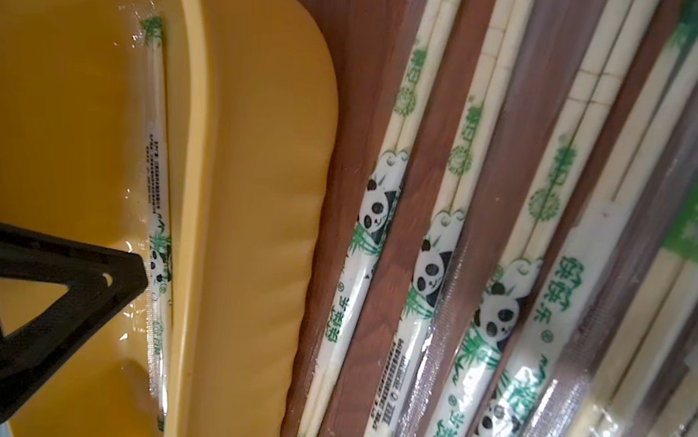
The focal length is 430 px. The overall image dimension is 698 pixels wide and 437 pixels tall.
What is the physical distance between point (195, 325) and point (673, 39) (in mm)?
133

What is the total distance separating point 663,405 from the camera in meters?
0.096

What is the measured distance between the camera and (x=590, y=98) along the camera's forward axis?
0.105 m

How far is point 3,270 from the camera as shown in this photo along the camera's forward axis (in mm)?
179

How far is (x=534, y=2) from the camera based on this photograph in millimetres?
112

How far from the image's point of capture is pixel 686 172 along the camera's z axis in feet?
0.304

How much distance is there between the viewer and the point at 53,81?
0.745ft

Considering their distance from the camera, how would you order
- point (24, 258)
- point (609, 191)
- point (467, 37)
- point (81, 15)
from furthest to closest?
point (81, 15)
point (24, 258)
point (467, 37)
point (609, 191)

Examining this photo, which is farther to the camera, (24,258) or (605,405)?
(24,258)

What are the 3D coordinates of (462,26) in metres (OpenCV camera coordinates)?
(0.032, -0.049, 0.126)

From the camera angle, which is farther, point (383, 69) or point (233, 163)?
point (383, 69)

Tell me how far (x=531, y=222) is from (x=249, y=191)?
0.255 ft

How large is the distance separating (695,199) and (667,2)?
0.132 feet

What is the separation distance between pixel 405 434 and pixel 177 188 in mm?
151

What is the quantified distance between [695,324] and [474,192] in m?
0.061

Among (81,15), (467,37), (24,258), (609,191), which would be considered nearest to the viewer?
(609,191)

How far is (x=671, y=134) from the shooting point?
3.72 inches

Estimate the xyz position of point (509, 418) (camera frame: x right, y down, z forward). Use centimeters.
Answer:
(4.8, 5.5, 12.0)

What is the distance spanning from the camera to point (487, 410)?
0.124 m

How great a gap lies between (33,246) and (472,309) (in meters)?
0.177

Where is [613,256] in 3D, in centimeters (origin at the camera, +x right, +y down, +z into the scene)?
(6.6, 0.9, 10.2)

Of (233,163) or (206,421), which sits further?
(206,421)

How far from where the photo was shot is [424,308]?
0.448ft
